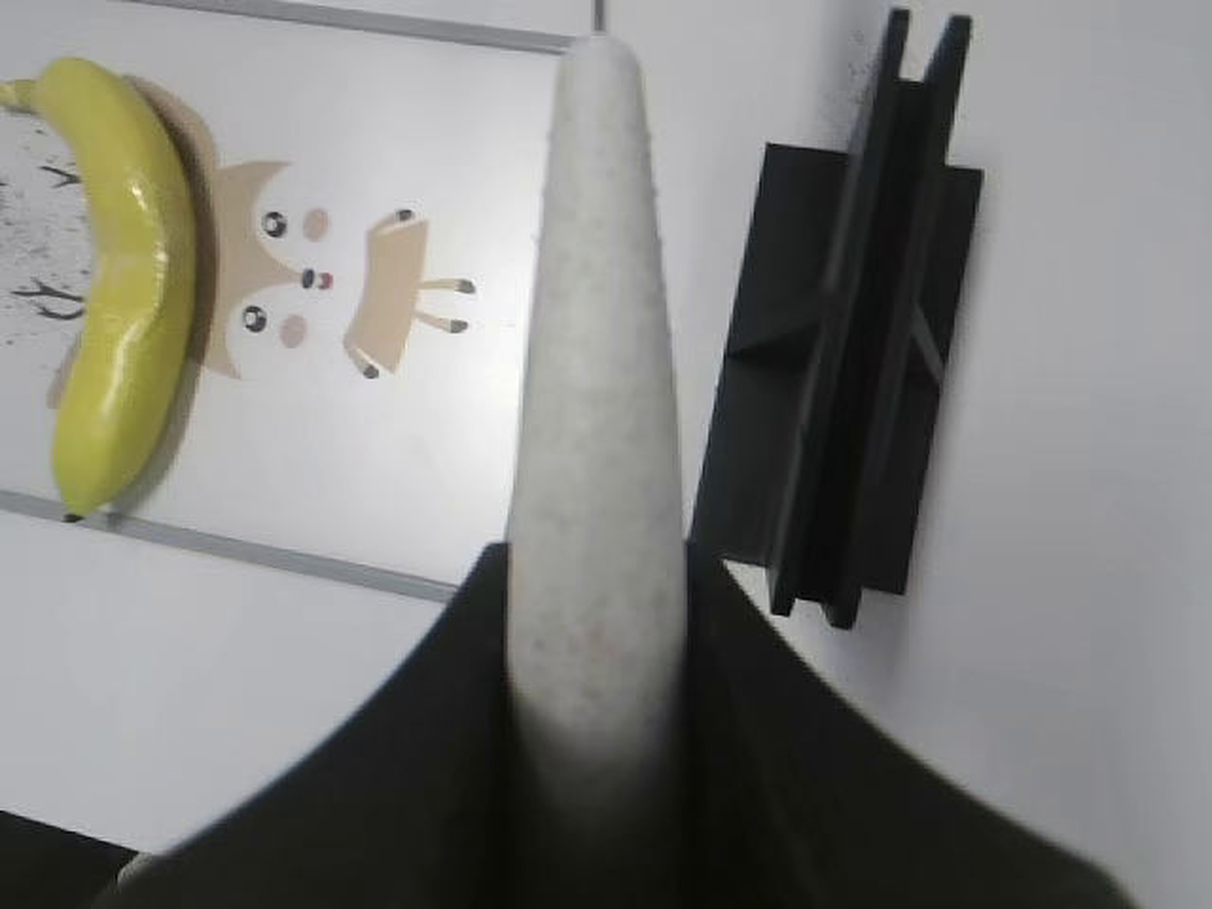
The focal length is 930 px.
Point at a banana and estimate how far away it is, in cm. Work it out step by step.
Pixel: (124, 377)
Edge pixels: (82, 60), (142, 468)
Apparent span = √((142 - 82)² + (468 - 60)²) = 412 px
Physical span ≈ 15.8 cm
Depth = focal length × physical span / apparent span = 930 × 15.8 / 412 = 35.7 cm
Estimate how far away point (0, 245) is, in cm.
38.8
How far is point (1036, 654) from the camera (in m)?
0.328
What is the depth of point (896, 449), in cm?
33.4
